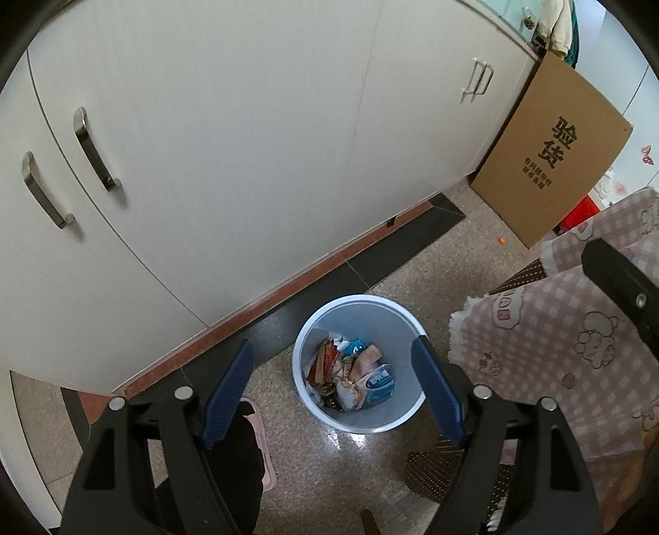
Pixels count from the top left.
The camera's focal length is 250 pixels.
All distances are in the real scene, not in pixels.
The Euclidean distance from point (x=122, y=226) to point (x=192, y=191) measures 10.0 cm.
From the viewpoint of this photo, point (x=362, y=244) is 81.5 cm away.
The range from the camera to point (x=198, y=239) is 33.8 cm.
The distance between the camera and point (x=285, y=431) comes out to 55.1 cm.
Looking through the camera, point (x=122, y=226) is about 22.2 cm away.
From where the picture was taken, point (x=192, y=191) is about 26.5 cm away.
